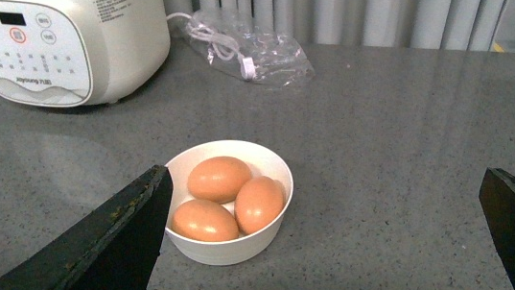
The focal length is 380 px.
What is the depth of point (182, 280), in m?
0.297
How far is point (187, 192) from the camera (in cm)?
35.3
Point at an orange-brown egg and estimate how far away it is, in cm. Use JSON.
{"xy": [216, 181], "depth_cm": 34.2}
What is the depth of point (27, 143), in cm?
44.4
